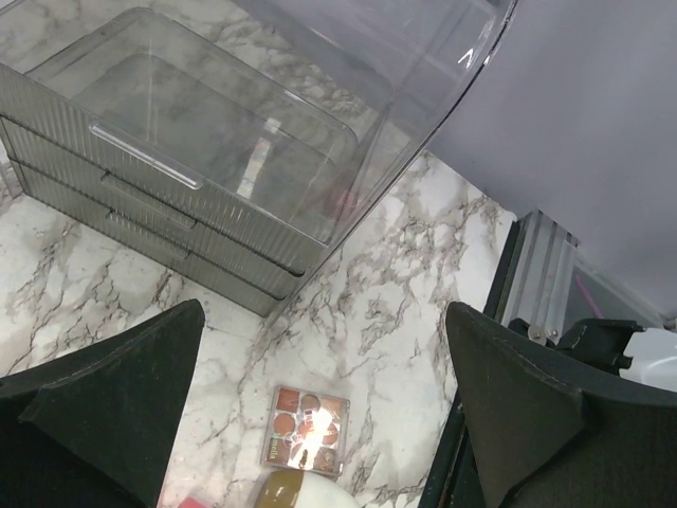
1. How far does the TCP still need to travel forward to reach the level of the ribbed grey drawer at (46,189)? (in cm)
around 18.4 cm
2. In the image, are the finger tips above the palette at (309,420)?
yes
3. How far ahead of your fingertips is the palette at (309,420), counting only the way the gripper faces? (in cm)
around 4.4 cm
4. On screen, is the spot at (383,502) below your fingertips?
yes
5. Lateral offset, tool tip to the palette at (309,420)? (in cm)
left: 2.2 cm
